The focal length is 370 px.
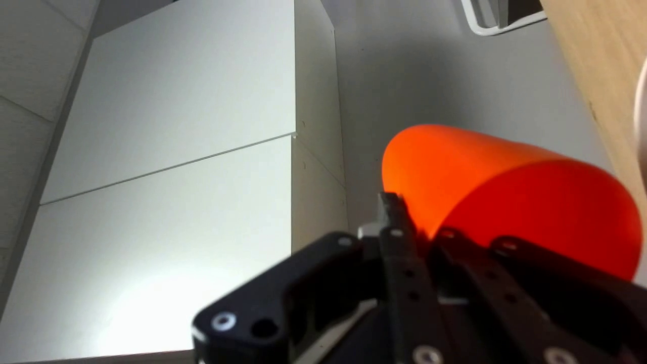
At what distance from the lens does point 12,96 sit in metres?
1.338

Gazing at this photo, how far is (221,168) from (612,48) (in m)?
0.695

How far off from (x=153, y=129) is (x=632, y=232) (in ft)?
3.344

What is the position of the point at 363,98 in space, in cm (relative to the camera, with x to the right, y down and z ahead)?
(11.4, -25.5, 112.7)

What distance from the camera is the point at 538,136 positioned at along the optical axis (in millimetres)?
862

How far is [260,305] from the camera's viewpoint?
0.299 ft

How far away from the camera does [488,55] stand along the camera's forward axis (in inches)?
39.45

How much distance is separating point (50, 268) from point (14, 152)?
650 millimetres

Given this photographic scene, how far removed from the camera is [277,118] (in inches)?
32.26

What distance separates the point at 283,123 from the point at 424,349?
2.503 ft

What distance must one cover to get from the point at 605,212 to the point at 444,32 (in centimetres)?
106.6

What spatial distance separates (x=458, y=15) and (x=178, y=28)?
0.836 metres

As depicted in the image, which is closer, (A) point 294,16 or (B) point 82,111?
(A) point 294,16

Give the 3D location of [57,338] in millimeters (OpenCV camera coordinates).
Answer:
(-598, 349, 827)

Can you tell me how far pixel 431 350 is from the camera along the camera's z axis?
70 mm

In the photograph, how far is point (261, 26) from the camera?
967mm

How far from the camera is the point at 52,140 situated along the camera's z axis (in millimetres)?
1443

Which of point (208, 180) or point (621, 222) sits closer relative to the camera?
point (621, 222)

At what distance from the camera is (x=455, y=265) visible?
0.345 feet

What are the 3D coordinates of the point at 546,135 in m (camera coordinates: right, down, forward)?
(0.509, -0.109, 0.857)

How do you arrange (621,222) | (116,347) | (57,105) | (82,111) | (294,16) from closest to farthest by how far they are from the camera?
(621,222), (116,347), (294,16), (82,111), (57,105)

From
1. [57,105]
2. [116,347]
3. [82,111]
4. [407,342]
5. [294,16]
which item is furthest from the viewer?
[57,105]

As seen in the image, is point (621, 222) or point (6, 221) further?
point (6, 221)
